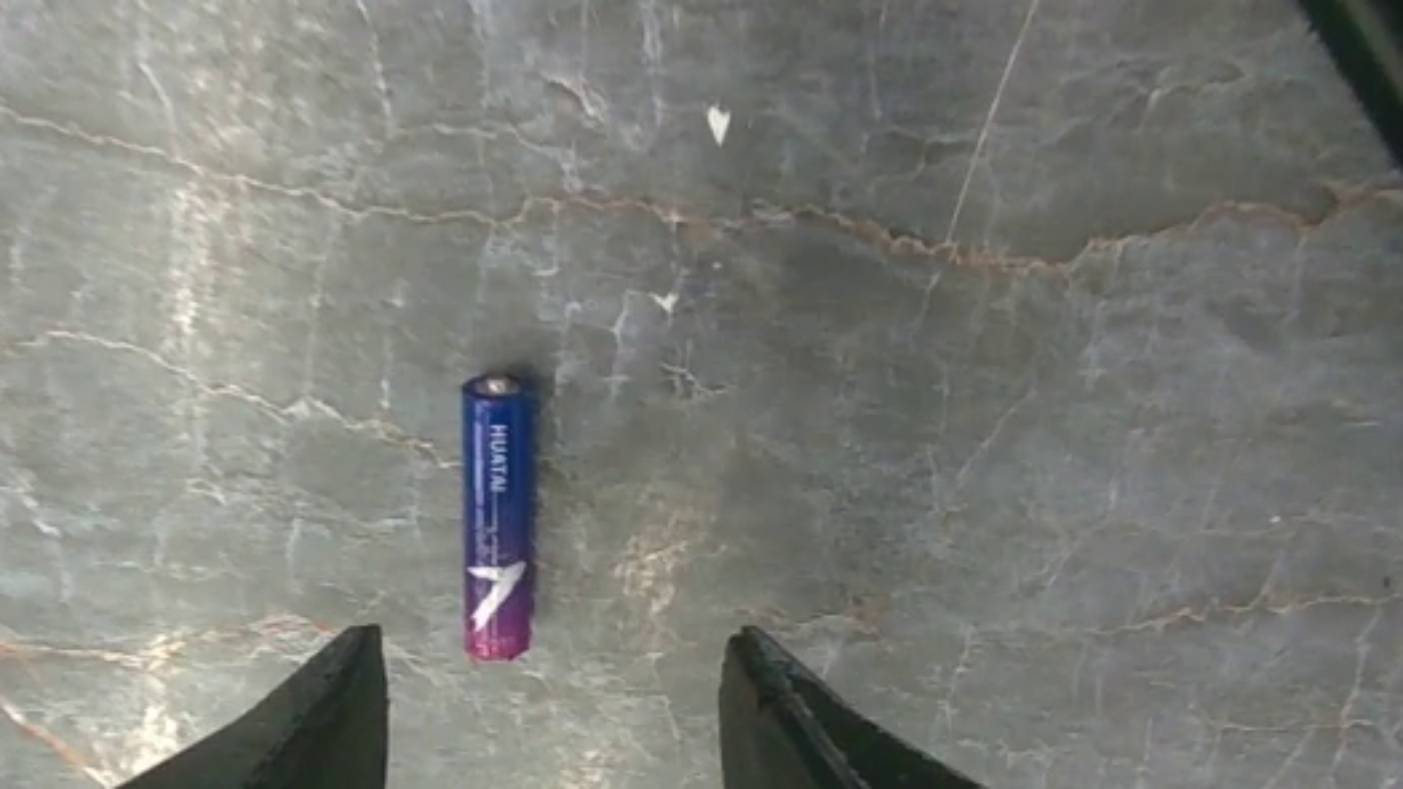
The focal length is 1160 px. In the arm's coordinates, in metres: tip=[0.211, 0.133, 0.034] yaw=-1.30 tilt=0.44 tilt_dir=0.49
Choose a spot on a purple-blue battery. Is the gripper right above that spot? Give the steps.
Purple-blue battery: at (498, 399)
Going straight down, the gripper lands at: (575, 540)
Offset right in the picture: about -0.010 m
Offset up in the picture: about 0.025 m
Picture right, in the arm's axes = (cos(yaw), sin(yaw)) = (cos(-1.30), sin(-1.30)) = (0.267, -0.964)
Picture up, in the arm's axes = (-sin(yaw), cos(yaw)) = (0.964, 0.267)
Move = offset right * picture right + offset up * picture up = -0.010 * (0.267, -0.964) + 0.025 * (0.964, 0.267) = (0.021, 0.016) m
Target = tip + move = (0.211, 0.133) + (0.021, 0.016) = (0.232, 0.149) m
Distance to move = sqrt(0.021^2 + 0.016^2) = 0.026 m
Lined up (within 0.02 m)? 0.026 >= 0.02, so no
